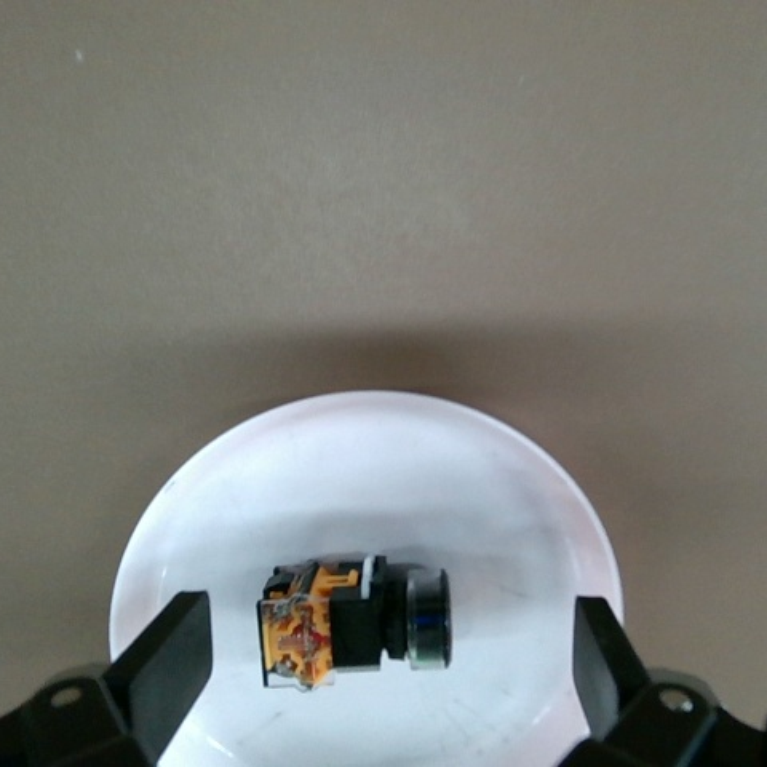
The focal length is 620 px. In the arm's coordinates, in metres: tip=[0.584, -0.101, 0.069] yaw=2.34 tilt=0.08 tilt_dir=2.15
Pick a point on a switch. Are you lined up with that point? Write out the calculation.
Switch: pixel (342, 620)
Where the gripper would land: (393, 516)
Error right in the image ≈ -0.018 m
Error up in the image ≈ -0.027 m
Image right, in the arm's axes = (cos(yaw), sin(yaw)) = (cos(2.34), sin(2.34)) = (-0.696, 0.718)
Image up, in the arm's axes = (-sin(yaw), cos(yaw)) = (-0.718, -0.696)
Move = error right × image right + error up × image up = -0.018 × (-0.696, 0.718) + (-0.027) × (-0.718, -0.696) = (0.032, 0.006) m
New position = tip + move = (0.584, -0.101) + (0.032, 0.006) = (0.616, -0.095) m
Distance to move = √(0.032² + 0.006²) = 0.033 m
Lined up (within 0.02 m)? 0.033 ≥ 0.02, so no
